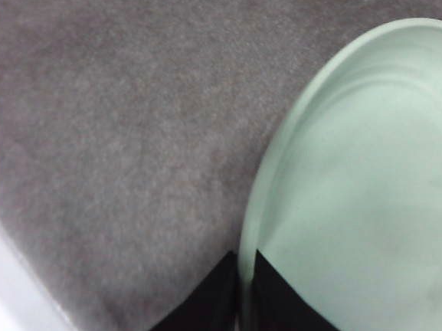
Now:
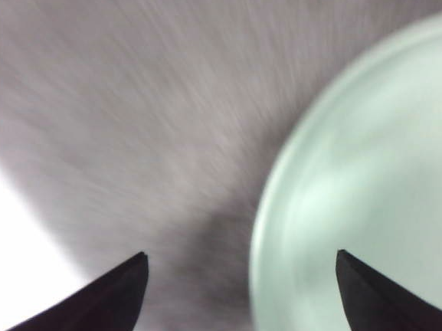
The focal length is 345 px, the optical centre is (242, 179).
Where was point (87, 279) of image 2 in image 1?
[21, 254]
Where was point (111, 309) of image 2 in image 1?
on the gripper
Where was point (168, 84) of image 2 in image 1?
[109, 64]
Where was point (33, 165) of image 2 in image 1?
out of view
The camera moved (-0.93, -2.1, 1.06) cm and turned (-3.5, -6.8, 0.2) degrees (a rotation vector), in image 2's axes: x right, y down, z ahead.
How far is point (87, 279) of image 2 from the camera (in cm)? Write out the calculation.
In image 1: (21, 254)
Lens distortion: small
With the camera's turn undone = (21, 254) rotated by (3.5, 6.8, -0.2) degrees = (77, 229)
Disparity in y = 229 - 279 = -50 px
Pixels from centre = 229 - 179 = 50 px
Depth = (focal length * move down - pixels from centre * move ahead) / disparity = (345 * (-2.1) - 50 * 1.06) / (-50) = (-724.5 - 53) / (-50) = -777.5 / (-50) = 15.6 cm
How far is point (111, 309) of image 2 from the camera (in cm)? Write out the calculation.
In image 1: it moves with the camera, so can't triangulate
Depth by eye: about 9.5 cm
